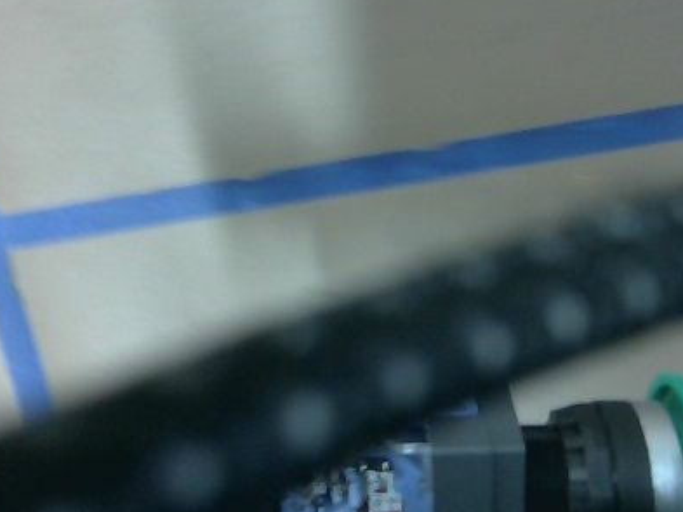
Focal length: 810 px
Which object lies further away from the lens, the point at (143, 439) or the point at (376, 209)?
point at (376, 209)
